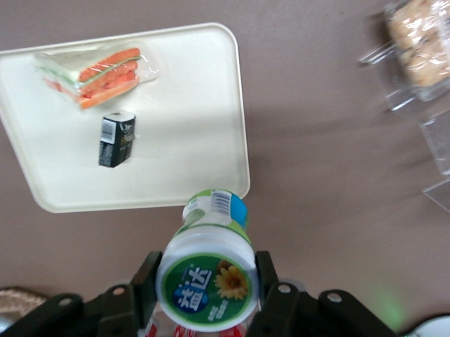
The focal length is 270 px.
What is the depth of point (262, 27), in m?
0.363
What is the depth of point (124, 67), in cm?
36.2
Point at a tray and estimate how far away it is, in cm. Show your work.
Position in the image: (190, 144)
Edge pixels: (9, 137), (243, 107)
Size in pixels = sqrt((243 - 9)^2 + (137 - 107)^2) = 236 px
True size: about 38.9 cm
Depth = focal length * true size / size in pixels = 270 * 38.9 / 236 = 44.5 cm
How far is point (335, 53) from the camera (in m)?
0.367
